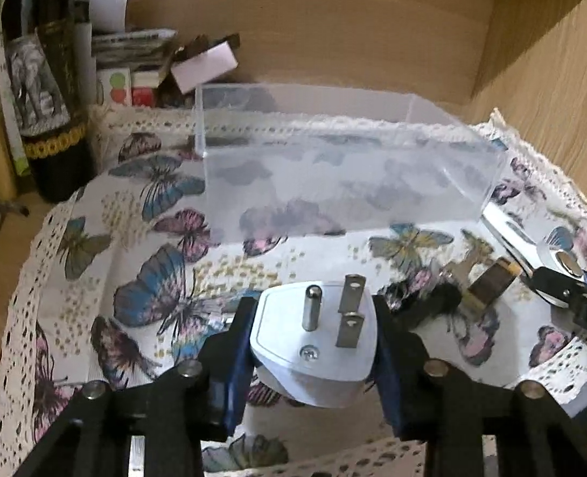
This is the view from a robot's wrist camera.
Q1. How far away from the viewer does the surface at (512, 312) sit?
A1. The depth is 20cm.

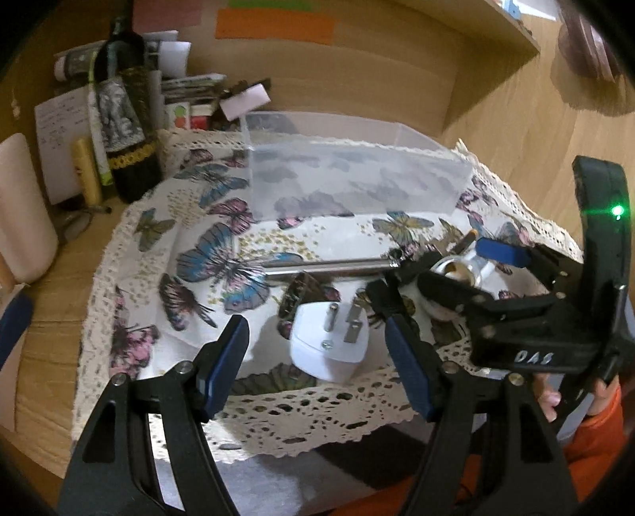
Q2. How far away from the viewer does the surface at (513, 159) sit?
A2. The depth is 33cm.

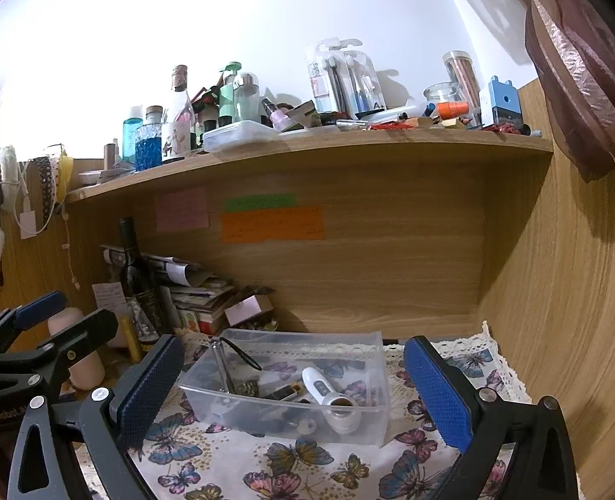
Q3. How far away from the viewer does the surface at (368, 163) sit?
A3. The depth is 41cm.

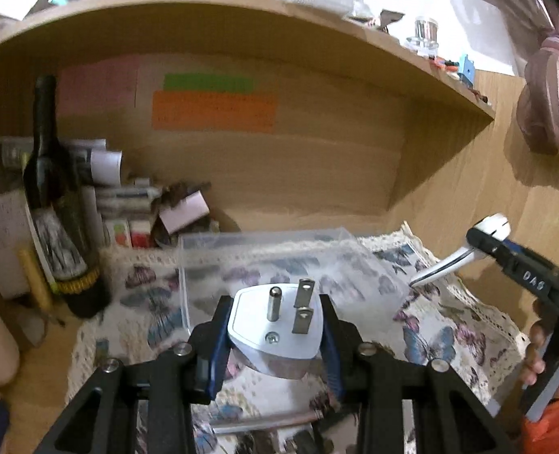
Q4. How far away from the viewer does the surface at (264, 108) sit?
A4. The depth is 39cm.

